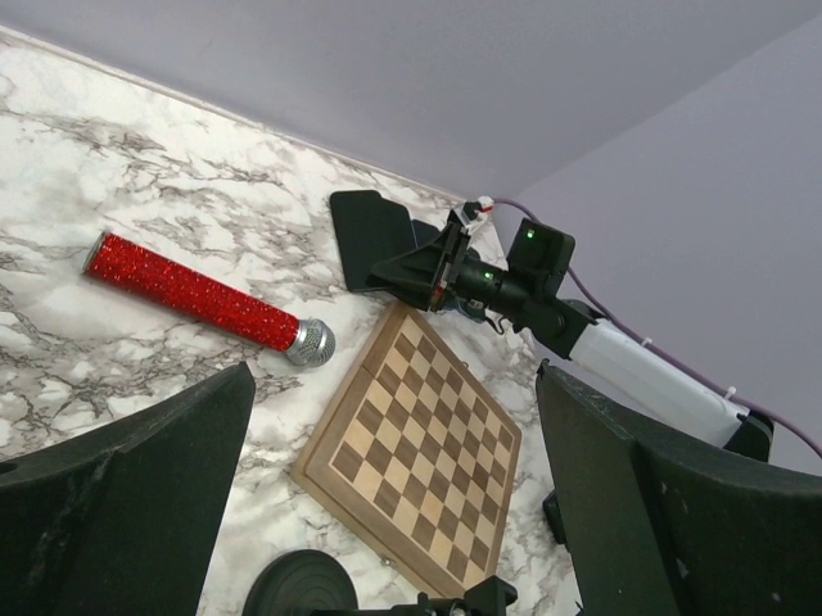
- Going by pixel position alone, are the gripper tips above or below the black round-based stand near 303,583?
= above
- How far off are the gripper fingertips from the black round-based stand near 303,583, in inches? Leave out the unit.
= 14.2
